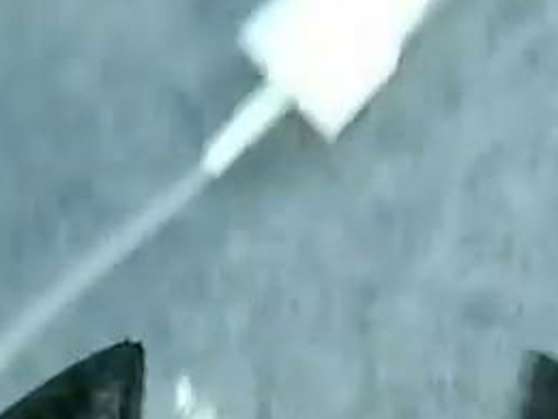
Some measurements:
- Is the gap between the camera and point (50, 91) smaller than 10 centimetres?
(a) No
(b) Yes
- (a) No
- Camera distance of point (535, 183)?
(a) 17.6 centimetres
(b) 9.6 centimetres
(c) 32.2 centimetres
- (a) 17.6 centimetres
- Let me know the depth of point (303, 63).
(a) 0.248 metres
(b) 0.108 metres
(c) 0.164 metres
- (c) 0.164 metres
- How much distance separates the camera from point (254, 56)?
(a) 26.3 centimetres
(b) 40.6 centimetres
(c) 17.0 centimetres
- (c) 17.0 centimetres
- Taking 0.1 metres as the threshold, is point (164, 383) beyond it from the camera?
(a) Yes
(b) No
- (a) Yes
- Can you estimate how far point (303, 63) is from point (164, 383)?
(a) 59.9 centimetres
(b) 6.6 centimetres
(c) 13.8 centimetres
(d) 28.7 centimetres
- (b) 6.6 centimetres
